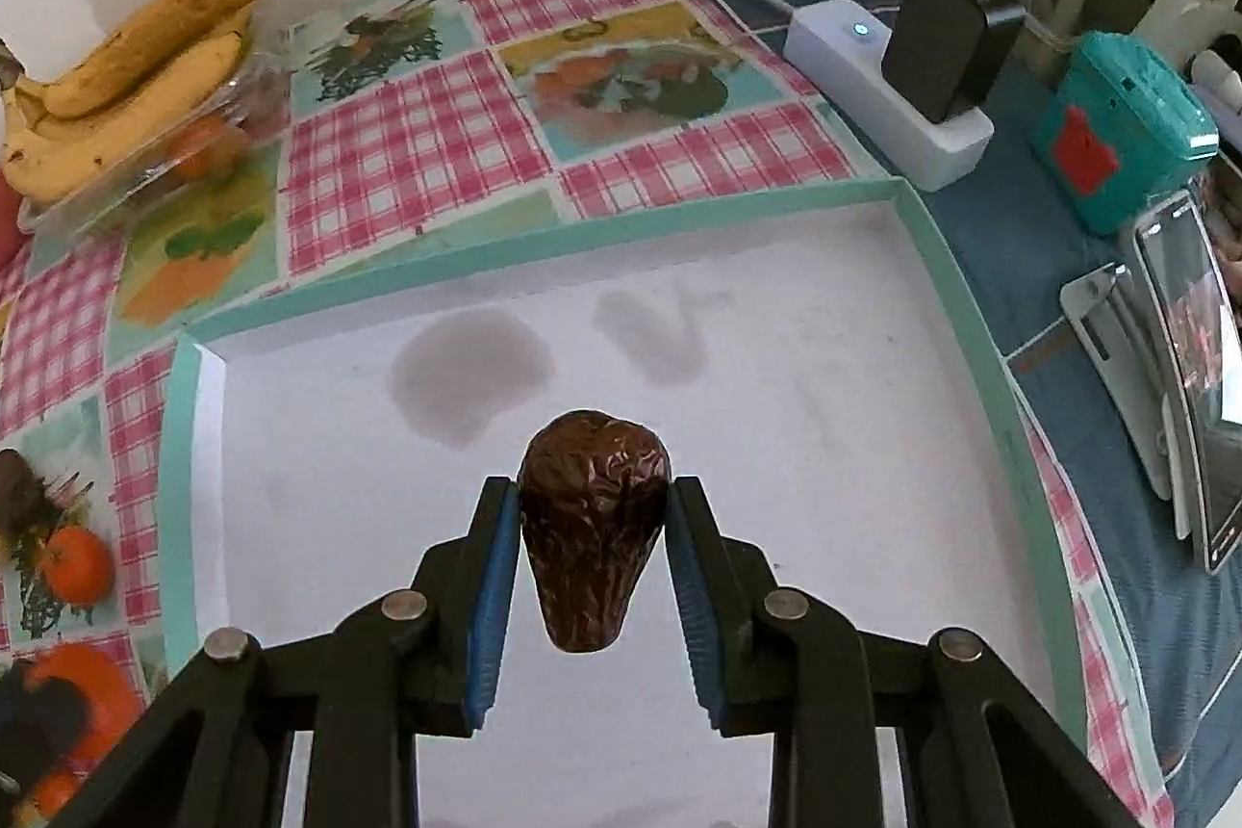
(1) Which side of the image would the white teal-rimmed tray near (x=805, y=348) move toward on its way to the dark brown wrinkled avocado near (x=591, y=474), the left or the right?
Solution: Left
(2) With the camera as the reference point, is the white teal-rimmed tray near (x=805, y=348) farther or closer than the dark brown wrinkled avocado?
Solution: Farther
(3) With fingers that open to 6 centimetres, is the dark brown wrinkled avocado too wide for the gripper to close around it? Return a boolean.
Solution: False
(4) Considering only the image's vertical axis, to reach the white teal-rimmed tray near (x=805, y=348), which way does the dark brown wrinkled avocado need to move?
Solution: Up
